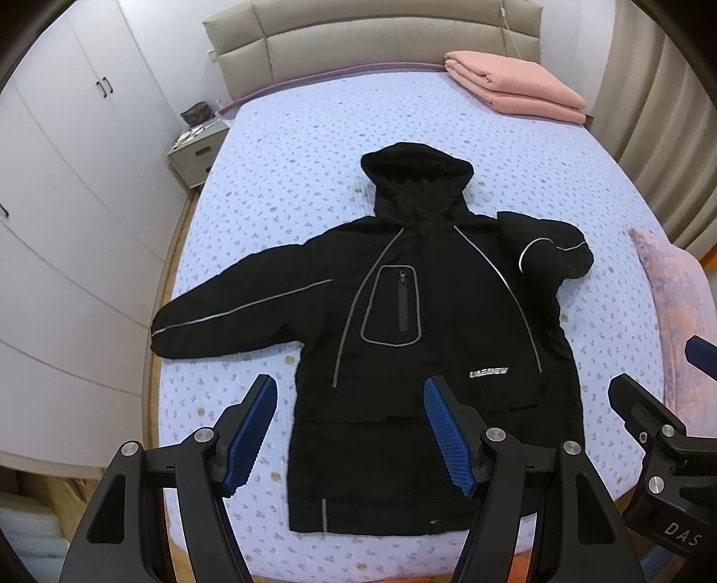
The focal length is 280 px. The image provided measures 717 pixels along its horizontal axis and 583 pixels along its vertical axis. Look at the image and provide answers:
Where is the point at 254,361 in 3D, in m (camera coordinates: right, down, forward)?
(-0.191, 0.111, 0.491)

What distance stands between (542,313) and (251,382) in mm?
559

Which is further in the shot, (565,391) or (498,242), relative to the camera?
(498,242)

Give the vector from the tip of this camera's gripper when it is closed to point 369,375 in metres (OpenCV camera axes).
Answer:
(0.024, 0.082, 0.304)

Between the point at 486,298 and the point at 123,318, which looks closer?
the point at 486,298

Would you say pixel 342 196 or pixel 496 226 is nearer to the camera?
pixel 496 226

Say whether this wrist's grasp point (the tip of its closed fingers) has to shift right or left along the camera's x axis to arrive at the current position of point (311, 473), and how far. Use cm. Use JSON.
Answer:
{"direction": "left", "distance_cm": 7.0}

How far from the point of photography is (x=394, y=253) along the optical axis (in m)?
0.54

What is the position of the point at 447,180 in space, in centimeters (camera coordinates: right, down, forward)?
(22.2, -29.6, 59.3)

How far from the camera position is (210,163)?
1330 millimetres

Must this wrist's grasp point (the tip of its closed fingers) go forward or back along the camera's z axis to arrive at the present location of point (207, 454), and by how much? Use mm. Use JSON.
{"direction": "back", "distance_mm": 64}

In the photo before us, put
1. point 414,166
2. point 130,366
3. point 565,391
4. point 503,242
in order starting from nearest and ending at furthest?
point 565,391 → point 503,242 → point 414,166 → point 130,366

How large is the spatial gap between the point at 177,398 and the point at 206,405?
88 mm

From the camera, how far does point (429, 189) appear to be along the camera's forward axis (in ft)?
1.95

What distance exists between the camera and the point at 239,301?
1.709 feet

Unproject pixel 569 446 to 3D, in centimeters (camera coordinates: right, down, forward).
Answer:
(7.1, 4.7, 6.1)

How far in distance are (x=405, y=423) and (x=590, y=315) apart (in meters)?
0.47

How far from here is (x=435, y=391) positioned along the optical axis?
0.10m

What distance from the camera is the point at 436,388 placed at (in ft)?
0.33

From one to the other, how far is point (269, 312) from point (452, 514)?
48.0 centimetres

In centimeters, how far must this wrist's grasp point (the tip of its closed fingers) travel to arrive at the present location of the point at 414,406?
31.2

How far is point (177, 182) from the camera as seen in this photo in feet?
4.44

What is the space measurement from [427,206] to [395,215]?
7.8 centimetres

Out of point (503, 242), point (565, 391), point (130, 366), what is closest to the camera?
point (565, 391)

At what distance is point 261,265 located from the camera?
1.766 ft

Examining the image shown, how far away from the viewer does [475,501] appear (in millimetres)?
327

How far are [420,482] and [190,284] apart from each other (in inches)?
25.60
